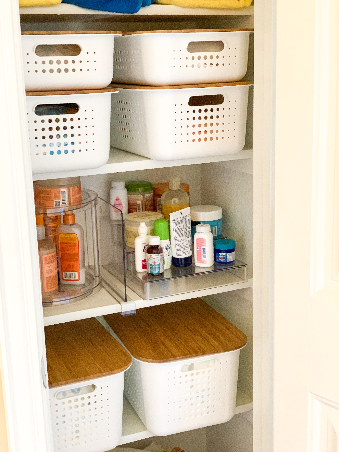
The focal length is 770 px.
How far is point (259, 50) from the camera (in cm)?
153.1
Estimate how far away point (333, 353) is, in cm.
144.1
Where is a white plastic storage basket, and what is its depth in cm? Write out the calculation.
Location: (176, 372)
Opposite edges: (161, 305), (199, 427)
Size in pixels = sqrt((199 - 161)^2 + (427 - 305)^2) = 128 px
Actual size ≈ 32.9 cm
Distance from the camera = focal length * actual size / size in pixels = 770 * 32.9 / 128 = 197.9 cm
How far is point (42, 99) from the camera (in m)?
1.71
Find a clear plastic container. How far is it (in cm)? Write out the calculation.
Location: (90, 248)
Opposite edges: (77, 300), (83, 190)
Size in pixels = sqrt((83 - 77)^2 + (300 - 190)^2) = 110 px
Actual size ≈ 28.5 cm
Distance from the camera = focal length * actual size / size in pixels = 770 * 28.5 / 110 = 199.5 cm
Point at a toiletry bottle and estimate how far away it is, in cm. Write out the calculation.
Location: (71, 251)
Opposite edges: (68, 211), (73, 284)
Size in pixels = sqrt((73 - 68)^2 + (284 - 211)^2) = 73 px
Actual size ≈ 18.0 cm
Distance from the camera = focal length * actual size / size in pixels = 770 * 18.0 / 73 = 189.9 cm
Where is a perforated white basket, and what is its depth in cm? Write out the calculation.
Location: (180, 57)
Opposite edges: (114, 60), (247, 53)
Size in pixels = sqrt((247 - 114)^2 + (60 - 53)^2) = 133 px
Actual size ≈ 30.9 cm
Distance from the camera = focal length * actual size / size in pixels = 770 * 30.9 / 133 = 178.9 cm
